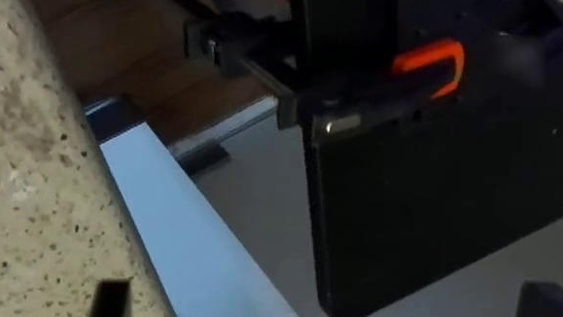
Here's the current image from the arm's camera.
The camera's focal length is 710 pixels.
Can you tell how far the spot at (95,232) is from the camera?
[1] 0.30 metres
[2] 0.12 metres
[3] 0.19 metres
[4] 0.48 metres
[1]
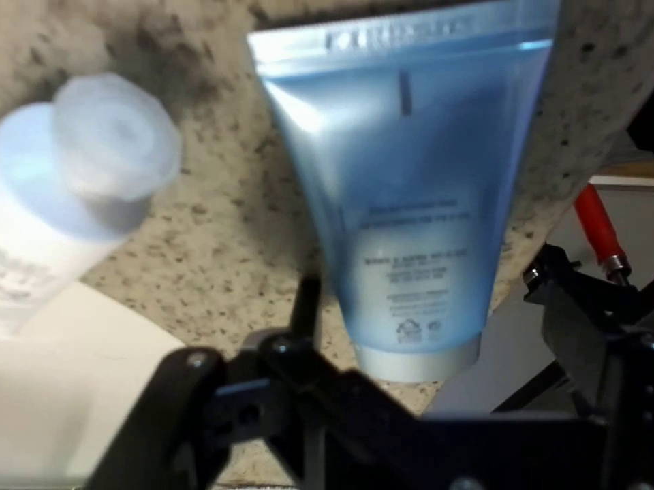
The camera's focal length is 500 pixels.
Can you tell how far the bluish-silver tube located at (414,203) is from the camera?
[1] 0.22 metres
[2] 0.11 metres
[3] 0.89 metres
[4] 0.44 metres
[2]
